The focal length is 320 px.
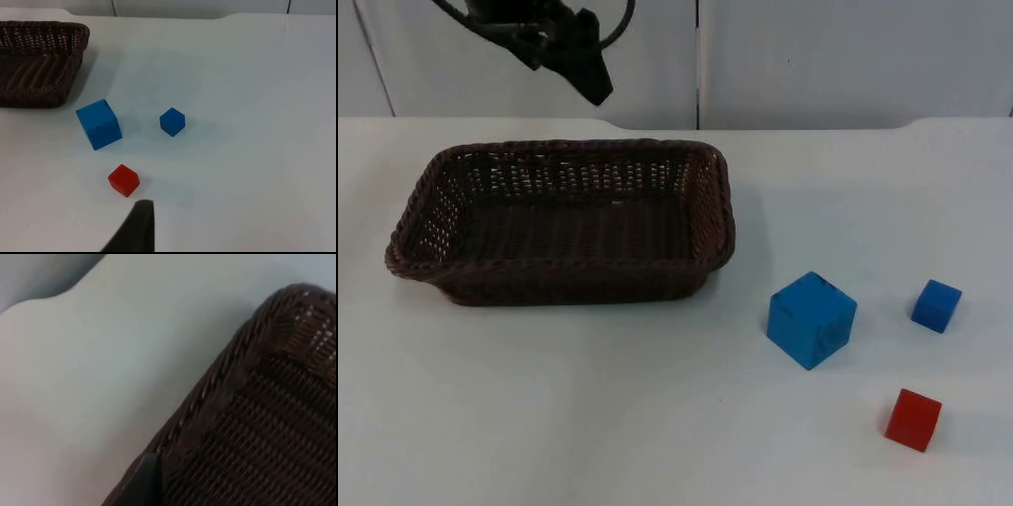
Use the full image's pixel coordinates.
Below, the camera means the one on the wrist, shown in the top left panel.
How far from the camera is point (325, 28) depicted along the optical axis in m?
0.66

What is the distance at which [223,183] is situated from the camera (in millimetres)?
446

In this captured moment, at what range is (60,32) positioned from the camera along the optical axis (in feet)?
2.04

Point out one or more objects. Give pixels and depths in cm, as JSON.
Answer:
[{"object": "big blue block", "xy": [99, 124], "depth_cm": 47.0}]

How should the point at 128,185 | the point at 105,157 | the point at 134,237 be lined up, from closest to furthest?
the point at 134,237, the point at 128,185, the point at 105,157

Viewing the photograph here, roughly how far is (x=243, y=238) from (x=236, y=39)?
42.3cm

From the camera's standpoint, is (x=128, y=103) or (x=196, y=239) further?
(x=128, y=103)

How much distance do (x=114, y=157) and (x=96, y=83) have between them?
18.6cm

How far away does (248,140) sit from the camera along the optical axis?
0.49 meters

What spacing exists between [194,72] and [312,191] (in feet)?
0.98

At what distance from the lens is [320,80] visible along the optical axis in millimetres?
564

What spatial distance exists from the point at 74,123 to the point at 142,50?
224 millimetres

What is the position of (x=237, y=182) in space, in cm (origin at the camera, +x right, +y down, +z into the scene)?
(9.8, 6.7, 44.5)

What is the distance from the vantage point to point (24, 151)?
513 mm

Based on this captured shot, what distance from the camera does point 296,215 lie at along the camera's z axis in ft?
1.34

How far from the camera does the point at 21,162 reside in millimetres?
500

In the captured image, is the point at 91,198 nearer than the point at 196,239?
No

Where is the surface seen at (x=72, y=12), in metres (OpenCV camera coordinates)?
(-0.236, -0.307, 0.806)
